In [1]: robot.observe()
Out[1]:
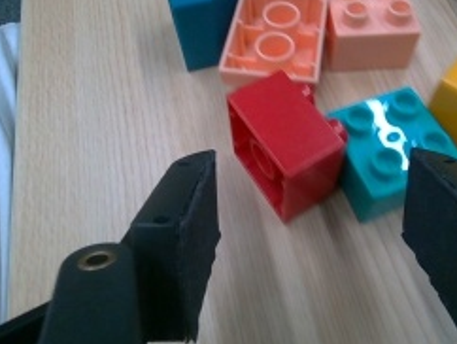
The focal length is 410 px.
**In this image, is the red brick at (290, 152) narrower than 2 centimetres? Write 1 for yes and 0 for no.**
0

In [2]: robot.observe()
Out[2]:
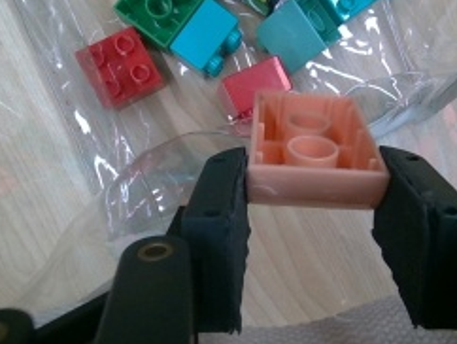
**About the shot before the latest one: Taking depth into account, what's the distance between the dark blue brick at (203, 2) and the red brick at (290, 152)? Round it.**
Approximately 6 centimetres.

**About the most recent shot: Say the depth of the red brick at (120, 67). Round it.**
Approximately 21 centimetres.

